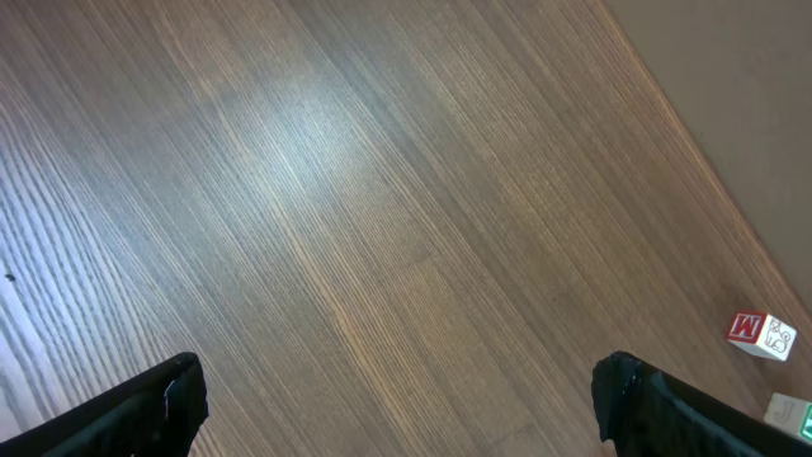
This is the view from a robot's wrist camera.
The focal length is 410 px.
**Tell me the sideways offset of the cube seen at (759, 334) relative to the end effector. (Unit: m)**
I need to move sideways to line up with the cube seen at (759, 334), and the move is 0.300 meters right.

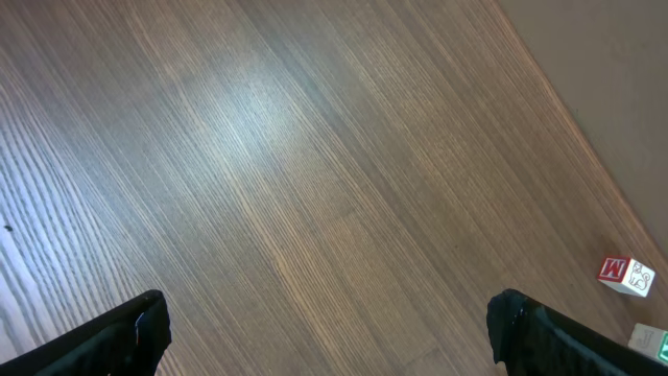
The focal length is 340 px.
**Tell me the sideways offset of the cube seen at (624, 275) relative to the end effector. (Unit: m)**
I need to move sideways to line up with the cube seen at (624, 275), and the move is 0.300 meters right.

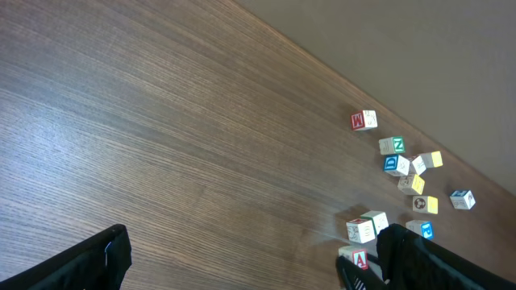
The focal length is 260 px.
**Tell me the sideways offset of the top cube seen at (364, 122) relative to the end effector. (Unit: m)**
I need to move sideways to line up with the top cube seen at (364, 122), and the move is 0.183 meters right.

